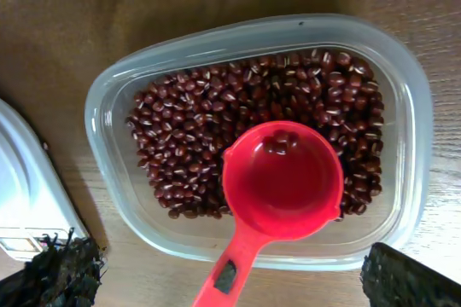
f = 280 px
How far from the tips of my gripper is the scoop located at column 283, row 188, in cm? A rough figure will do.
6
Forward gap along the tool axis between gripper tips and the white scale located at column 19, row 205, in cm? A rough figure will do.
15
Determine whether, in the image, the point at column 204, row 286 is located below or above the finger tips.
below
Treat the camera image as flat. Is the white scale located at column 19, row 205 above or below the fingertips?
above
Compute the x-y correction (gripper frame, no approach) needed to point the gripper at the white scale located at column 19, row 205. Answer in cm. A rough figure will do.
left by 22 / down by 9
